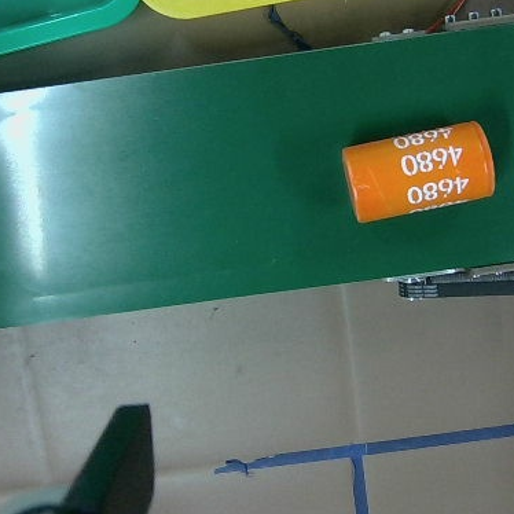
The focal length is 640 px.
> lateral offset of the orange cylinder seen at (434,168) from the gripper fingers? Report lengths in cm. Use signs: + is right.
6.8
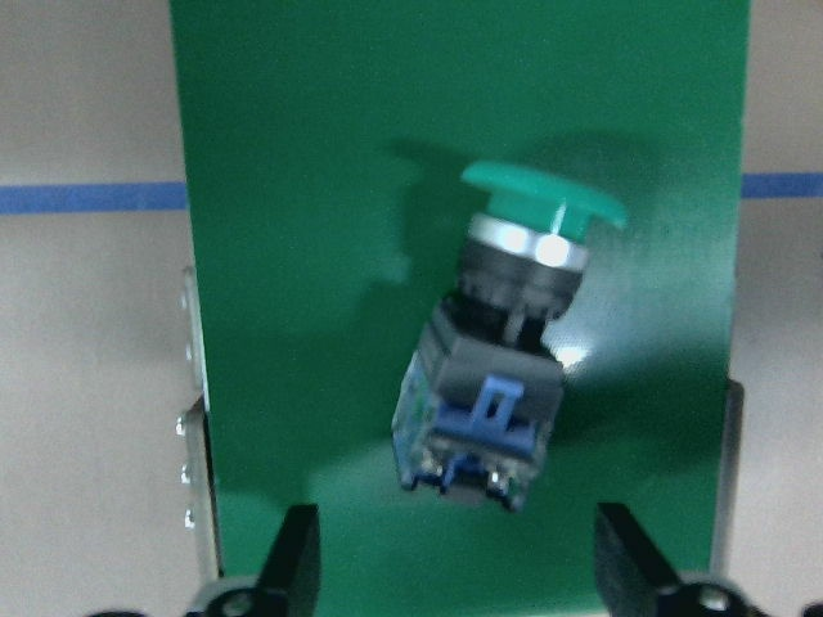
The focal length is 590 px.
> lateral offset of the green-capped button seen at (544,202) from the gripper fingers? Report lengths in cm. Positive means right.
1.6
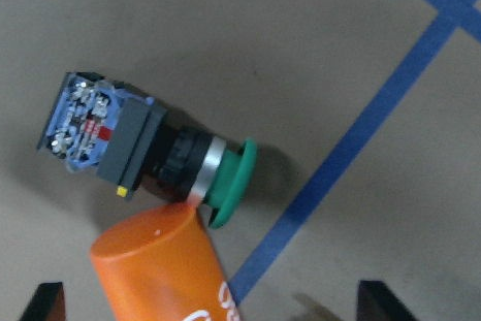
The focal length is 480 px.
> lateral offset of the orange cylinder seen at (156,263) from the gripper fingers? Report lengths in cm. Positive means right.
-1.9
